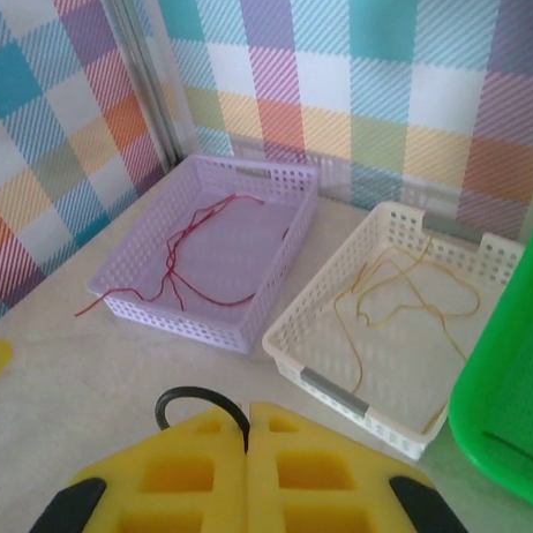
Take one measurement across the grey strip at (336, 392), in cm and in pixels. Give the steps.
Real size ≈ 7.7 cm
Edges: (303, 372), (366, 411)
Apparent size = √((366 − 303)² + (411 − 372)²) = 74 px
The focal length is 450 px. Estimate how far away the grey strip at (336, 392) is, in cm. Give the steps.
Distance = focal length × real size / apparent size = 450 × 7.7 / 74 = 46.8 cm
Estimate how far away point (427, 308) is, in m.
0.612
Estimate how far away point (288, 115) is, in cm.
75.7
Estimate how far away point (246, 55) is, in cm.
72.4
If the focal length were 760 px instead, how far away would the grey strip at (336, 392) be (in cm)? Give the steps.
Distance = focal length × real size / apparent size = 760 × 7.7 / 74 = 79.1 cm
